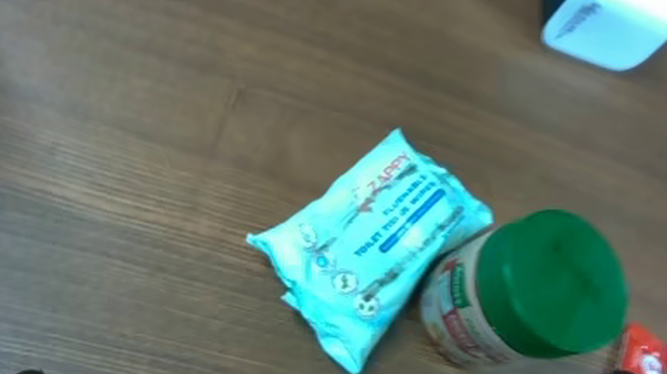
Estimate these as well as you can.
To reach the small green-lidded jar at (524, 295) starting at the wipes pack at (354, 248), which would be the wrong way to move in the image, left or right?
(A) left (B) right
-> A
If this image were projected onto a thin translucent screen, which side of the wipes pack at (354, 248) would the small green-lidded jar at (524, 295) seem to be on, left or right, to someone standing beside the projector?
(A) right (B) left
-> A
